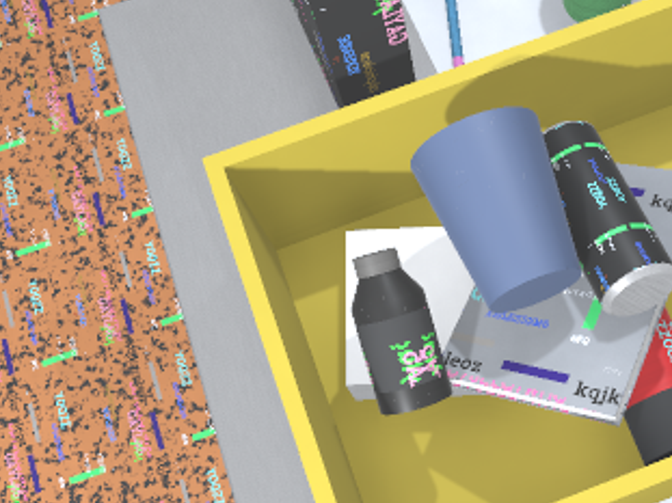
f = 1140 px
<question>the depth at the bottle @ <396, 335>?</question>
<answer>Approx. 72.2 centimetres.</answer>
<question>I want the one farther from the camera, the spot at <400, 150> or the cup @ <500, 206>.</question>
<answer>The spot at <400, 150>.</answer>
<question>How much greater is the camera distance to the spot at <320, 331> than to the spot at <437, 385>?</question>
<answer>Approx. 15.5 centimetres.</answer>
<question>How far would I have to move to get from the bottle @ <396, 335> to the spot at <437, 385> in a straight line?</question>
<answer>Approx. 4.3 centimetres.</answer>
